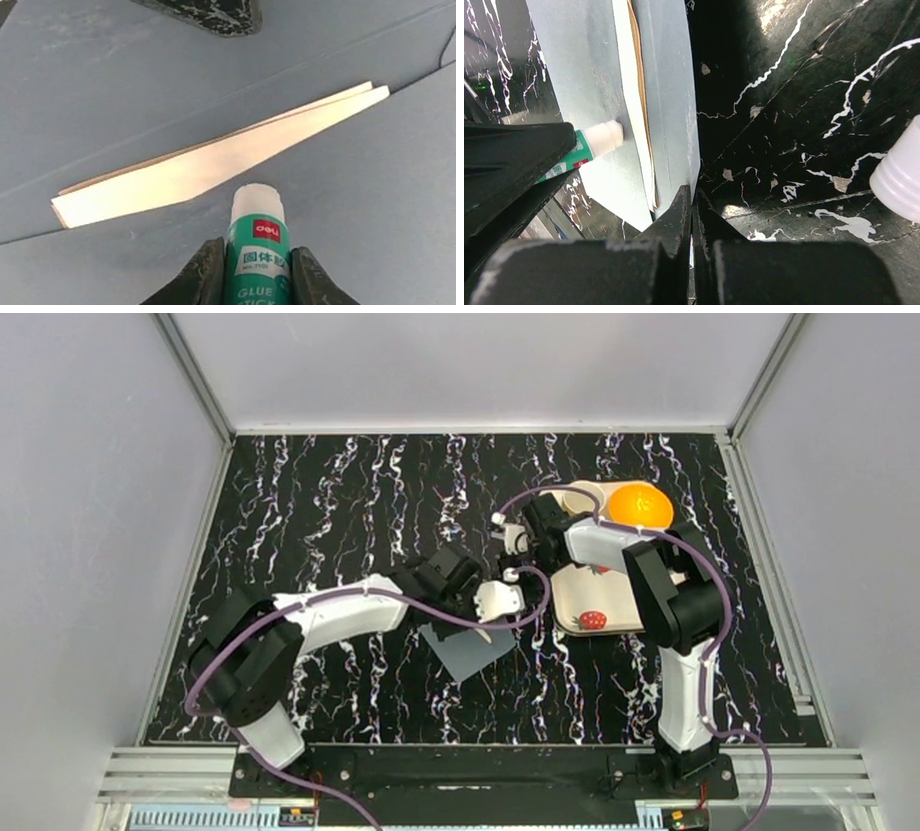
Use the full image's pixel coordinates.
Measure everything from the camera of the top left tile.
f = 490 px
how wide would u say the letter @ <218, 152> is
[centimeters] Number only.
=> 1.5
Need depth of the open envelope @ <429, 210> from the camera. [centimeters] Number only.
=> 15.9
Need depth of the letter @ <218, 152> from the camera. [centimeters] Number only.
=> 16.6
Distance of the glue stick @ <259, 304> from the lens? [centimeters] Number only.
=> 11.5
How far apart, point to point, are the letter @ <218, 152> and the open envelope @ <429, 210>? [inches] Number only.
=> 2.9
